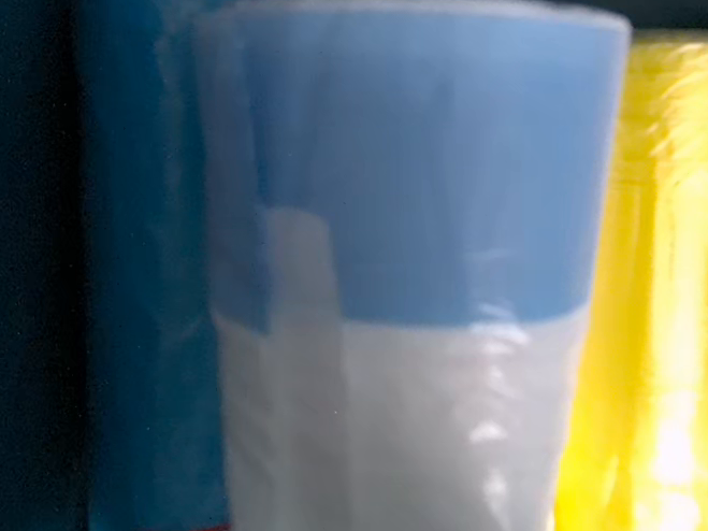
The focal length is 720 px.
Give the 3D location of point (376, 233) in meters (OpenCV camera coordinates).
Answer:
(0.002, -0.003, 0.067)

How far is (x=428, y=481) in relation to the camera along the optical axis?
72mm

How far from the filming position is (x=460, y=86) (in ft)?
0.209

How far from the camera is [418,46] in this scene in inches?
2.47

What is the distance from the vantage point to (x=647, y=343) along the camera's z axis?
12.7 cm

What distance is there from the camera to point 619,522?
13.5 cm

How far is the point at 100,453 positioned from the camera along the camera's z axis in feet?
0.372

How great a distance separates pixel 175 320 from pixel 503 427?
4.8 centimetres

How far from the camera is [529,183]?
68 mm

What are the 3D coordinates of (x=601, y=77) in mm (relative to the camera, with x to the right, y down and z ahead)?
(25, -18, 70)

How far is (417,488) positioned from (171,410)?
1.76 inches

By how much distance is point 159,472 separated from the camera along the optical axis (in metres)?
0.108

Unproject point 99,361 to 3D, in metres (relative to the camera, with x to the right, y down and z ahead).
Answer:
(-0.036, 0.012, 0.109)

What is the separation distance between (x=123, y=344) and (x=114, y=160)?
0.079 feet

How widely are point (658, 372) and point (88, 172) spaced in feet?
0.323

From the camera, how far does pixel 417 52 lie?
0.063 metres
